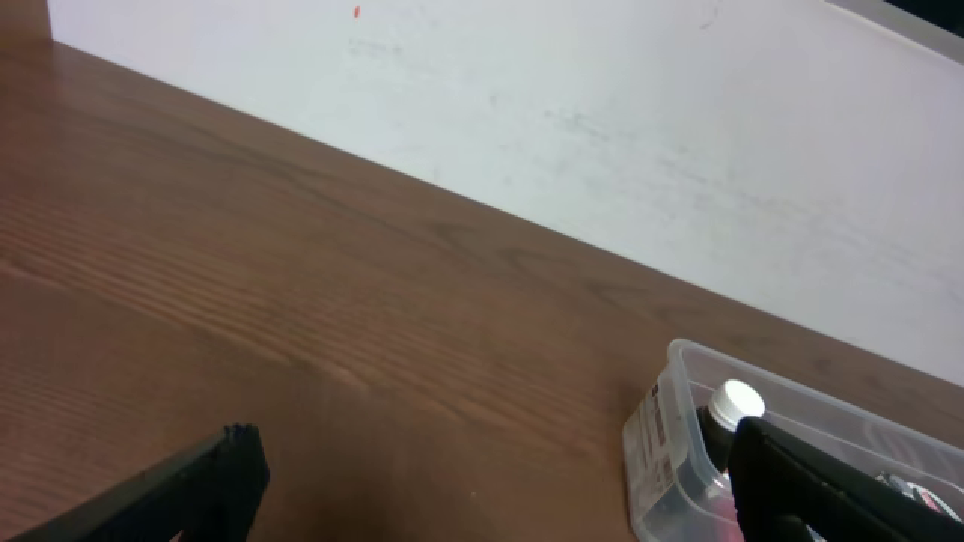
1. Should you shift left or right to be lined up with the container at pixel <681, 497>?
right
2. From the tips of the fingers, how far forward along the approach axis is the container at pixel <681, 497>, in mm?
138 millimeters
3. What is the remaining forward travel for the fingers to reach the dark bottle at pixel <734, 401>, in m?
0.175 meters
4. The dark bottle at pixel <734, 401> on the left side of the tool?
no
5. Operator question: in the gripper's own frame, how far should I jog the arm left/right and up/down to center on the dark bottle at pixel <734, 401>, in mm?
160 millimeters to the right; 142 millimeters down
